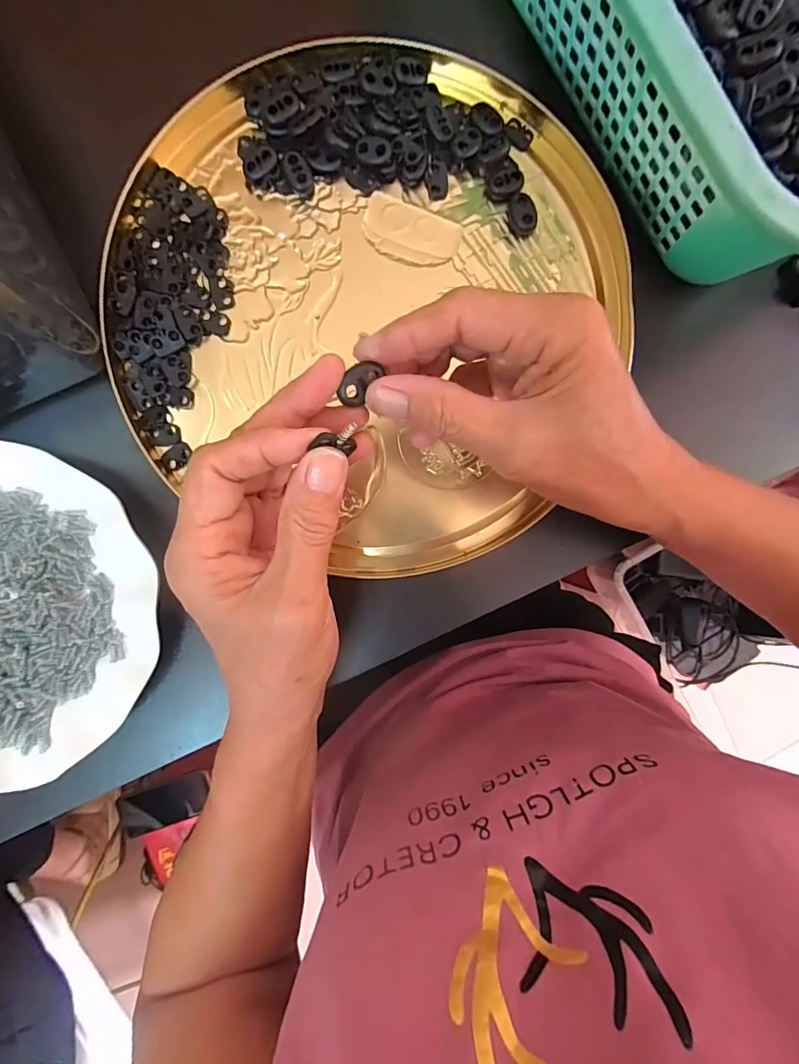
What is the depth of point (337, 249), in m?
0.27
